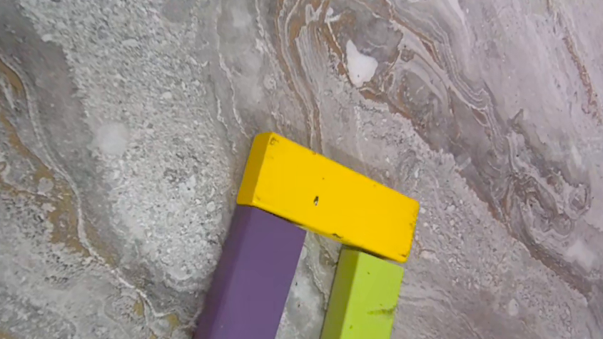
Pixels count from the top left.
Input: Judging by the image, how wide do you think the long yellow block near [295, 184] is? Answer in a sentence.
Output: The long yellow block near [295, 184] is approximately 3.0 cm in width.
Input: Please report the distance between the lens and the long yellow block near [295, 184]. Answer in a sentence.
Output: Along the camera's viewing axis, the long yellow block near [295, 184] is 20.1 cm out.
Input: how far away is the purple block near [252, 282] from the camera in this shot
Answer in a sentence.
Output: The distance from the camera to the purple block near [252, 282] is 19.2 cm.
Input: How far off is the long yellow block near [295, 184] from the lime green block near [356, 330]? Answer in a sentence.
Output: Between the lime green block near [356, 330] and the long yellow block near [295, 184], the distance is 7.1 cm.
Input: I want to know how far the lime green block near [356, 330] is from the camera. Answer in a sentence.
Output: The lime green block near [356, 330] lies at roughly 21.9 cm from the camera.
